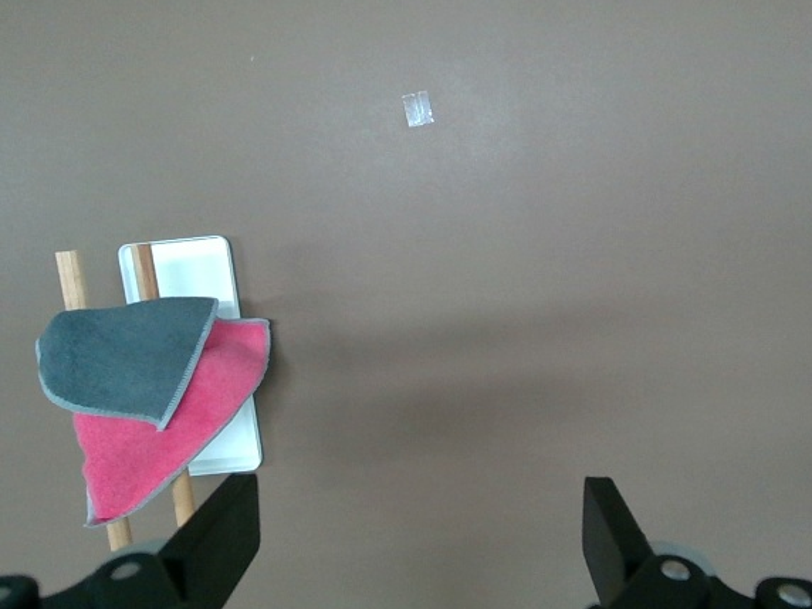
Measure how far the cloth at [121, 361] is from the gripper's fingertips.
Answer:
Approx. 35.5 centimetres
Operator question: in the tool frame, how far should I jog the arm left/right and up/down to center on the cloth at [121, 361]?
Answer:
Left by 24.9 centimetres and down by 2.3 centimetres
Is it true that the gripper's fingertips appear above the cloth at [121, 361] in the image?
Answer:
No
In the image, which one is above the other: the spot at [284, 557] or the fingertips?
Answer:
The fingertips
